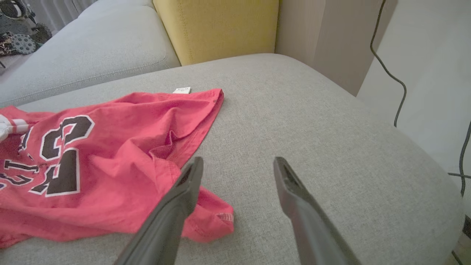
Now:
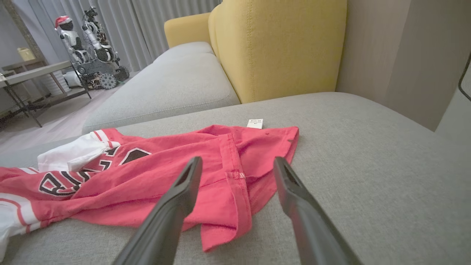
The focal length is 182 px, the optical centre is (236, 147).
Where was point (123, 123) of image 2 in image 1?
[40, 97]
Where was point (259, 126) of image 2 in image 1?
[186, 92]
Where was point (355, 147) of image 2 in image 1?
[271, 107]
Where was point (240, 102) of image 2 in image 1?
[180, 64]
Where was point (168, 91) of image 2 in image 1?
[92, 55]
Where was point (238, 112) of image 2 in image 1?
[167, 77]
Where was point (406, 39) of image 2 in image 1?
out of view
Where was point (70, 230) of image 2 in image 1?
out of view
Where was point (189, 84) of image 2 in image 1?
[117, 45]
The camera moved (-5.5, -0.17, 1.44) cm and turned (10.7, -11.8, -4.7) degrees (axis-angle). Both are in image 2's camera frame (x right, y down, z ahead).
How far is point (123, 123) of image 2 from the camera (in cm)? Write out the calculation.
Match in image 1: (40, 97)
Lens distortion: too large to triangulate
Depth by eye ≈ 58.5 cm
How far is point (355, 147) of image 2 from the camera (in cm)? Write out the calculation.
Match in image 1: (271, 107)
Lens distortion: small
Without the rotation = (271, 107) rotated by (-10.7, 11.8, 4.7) degrees = (313, 145)
Shift in x = 313 - 355 = -42 px
Pixels from centre = 313 - 236 = 77 px
Depth = (focal length * move right - pixels from centre * move ahead) / shift = (182 * (-5.5) - 77 * 1.44) / (-42) = (-1001 - 110.88) / (-42) = -1111.88 / (-42) = 26.5 cm
